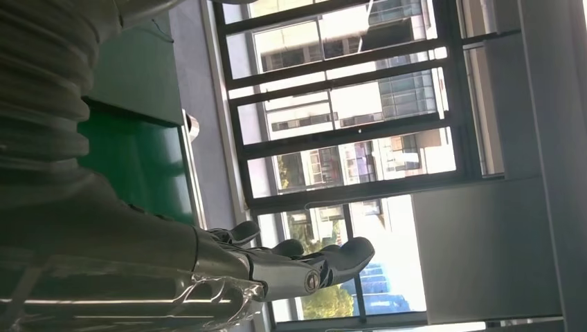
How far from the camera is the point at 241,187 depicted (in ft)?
10.104

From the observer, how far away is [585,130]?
214.9 cm

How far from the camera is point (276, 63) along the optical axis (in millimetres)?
3147

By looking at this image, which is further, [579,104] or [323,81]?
[323,81]

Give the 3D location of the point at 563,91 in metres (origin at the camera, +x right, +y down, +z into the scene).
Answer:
(2.000, -0.578, 2.181)

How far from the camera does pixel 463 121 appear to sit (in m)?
2.675

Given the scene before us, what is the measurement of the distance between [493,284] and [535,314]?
0.361m

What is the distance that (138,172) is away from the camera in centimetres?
62.7

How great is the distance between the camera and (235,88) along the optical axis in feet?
10.485

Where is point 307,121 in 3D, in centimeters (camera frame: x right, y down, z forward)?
(15.5, -49.4, 304.6)

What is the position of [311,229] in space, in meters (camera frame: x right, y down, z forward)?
(0.191, 0.612, 3.063)

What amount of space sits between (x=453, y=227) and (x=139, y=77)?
2.751 metres

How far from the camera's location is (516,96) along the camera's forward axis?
248.1cm

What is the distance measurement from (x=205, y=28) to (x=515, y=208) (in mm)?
3304

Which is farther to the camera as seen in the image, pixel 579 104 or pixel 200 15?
pixel 200 15

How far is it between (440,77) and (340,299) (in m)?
2.325

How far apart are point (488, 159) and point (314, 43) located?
197.8 centimetres

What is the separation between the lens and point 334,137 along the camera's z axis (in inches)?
116.31

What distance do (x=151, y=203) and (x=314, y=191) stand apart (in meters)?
2.398

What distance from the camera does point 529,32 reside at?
7.367ft
